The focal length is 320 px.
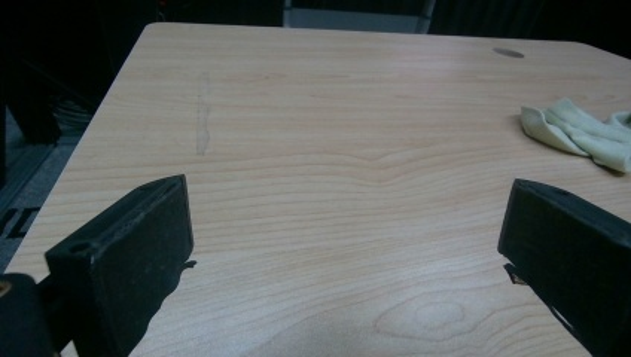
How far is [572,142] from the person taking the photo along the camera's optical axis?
0.28 metres

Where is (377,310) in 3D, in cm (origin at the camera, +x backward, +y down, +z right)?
(-14.5, 5.9, 2.8)

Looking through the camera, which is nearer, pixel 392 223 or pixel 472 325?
pixel 472 325

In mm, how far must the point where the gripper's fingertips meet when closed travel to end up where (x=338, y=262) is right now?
62

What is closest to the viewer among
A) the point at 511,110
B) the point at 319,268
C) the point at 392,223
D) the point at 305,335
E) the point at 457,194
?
the point at 305,335

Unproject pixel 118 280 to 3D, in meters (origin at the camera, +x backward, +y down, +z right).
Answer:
(-0.060, 0.019, -0.037)

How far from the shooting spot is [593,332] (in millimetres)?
64

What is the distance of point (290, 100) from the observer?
0.31m

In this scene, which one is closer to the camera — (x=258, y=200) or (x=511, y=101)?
(x=258, y=200)

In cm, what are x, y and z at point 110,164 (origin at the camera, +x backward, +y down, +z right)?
(-20.7, -0.9, -13.2)

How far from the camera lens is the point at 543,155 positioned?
27.0cm

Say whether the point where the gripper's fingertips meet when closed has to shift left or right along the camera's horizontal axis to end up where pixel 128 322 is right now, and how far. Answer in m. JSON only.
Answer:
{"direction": "left", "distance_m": 0.046}

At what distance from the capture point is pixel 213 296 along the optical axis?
0.468 ft

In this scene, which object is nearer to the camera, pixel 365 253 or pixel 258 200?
pixel 365 253

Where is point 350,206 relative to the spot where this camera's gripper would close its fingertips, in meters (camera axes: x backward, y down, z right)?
(-0.085, 0.009, 0.012)

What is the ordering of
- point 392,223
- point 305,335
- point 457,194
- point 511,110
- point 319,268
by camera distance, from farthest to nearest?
point 511,110 → point 457,194 → point 392,223 → point 319,268 → point 305,335

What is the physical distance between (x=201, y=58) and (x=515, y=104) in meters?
0.36

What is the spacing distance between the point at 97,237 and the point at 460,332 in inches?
5.65

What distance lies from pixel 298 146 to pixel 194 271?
0.12 m

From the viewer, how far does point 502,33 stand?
5.096 feet

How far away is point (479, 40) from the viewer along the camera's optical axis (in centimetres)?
58.9

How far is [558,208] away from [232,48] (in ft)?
1.35

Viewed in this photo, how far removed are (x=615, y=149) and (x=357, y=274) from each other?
25.9cm

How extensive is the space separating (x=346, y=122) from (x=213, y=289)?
18.3 cm

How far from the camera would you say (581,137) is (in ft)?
0.93

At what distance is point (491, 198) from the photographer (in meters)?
0.22

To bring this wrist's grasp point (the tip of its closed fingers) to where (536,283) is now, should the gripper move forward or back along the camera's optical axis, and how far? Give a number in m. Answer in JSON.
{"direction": "back", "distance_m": 0.036}
